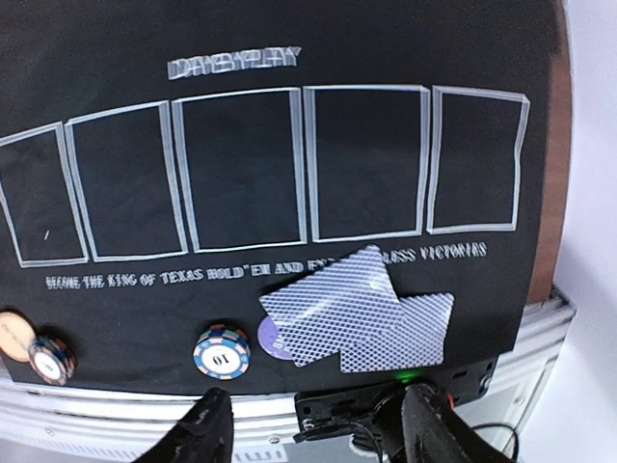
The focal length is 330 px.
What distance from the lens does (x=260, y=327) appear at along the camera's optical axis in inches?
8.79

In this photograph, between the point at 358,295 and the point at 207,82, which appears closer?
the point at 207,82

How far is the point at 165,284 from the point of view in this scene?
0.674 feet

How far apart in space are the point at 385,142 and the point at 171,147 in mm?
128

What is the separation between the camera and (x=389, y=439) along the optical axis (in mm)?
218

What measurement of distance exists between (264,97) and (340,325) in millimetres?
159

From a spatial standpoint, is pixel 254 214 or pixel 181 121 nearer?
pixel 181 121

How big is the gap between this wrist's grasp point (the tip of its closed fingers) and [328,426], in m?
0.214

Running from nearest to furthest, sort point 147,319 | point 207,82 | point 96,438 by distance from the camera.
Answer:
point 207,82 → point 147,319 → point 96,438

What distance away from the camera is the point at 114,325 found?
21.1 cm

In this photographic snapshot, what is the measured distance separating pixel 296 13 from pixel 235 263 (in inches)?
6.21

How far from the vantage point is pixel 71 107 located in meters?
0.156

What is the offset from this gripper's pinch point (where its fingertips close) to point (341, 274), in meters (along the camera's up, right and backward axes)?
(0.025, 0.017, -0.124)

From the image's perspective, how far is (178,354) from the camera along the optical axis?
8.91 inches

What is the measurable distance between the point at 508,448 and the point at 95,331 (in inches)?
22.07

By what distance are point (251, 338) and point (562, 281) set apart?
0.332 m

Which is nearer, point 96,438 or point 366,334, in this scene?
point 366,334

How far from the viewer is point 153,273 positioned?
0.202 m

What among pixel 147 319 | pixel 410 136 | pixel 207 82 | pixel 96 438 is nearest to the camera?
pixel 207 82

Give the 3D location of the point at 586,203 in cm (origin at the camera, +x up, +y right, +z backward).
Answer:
(2.4, 25.5, -23.1)

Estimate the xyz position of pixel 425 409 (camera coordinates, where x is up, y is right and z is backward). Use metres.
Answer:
(-0.047, 0.029, -0.073)

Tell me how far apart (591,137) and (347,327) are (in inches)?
10.48

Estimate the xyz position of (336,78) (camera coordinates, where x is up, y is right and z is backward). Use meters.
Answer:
(0.086, 0.014, -0.174)

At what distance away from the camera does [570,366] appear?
11.25 inches

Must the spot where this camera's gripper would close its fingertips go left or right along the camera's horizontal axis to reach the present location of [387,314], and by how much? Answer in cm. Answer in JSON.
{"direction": "right", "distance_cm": 5.1}

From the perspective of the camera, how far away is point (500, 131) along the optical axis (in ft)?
0.630

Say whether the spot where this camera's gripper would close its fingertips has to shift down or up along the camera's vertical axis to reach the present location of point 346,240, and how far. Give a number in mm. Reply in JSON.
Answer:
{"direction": "up", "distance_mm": 47}
